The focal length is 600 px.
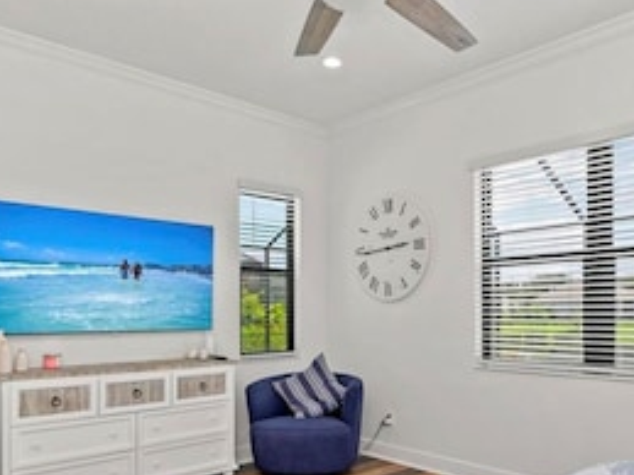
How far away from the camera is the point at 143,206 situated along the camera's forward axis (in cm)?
450

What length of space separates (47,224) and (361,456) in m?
2.82

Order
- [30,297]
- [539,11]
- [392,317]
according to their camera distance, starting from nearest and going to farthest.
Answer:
1. [539,11]
2. [30,297]
3. [392,317]

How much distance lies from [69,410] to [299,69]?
2.64 metres

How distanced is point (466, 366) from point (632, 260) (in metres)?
1.38

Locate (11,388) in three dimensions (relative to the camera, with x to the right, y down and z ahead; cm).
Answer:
(-163, 86, 345)

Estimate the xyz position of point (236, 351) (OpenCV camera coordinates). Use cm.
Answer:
(-60, 94, 478)

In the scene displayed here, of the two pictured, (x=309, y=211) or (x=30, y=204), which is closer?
(x=30, y=204)

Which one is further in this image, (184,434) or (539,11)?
(184,434)

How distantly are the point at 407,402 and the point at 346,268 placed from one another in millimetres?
1325

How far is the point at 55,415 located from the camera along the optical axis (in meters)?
3.56

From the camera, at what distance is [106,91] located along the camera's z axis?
443 centimetres

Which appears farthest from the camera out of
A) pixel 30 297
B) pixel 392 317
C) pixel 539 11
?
pixel 392 317

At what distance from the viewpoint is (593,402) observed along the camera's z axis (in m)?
3.30

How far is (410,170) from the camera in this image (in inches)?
185

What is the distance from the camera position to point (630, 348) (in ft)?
10.5

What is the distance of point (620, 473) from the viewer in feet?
6.33

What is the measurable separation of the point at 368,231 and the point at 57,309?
235cm

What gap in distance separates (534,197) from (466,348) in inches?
45.6

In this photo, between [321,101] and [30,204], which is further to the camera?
[321,101]

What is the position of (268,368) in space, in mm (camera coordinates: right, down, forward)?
(-369, 1131, 4983)

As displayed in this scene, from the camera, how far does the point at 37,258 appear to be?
13.2 feet

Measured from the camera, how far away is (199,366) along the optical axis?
414 cm
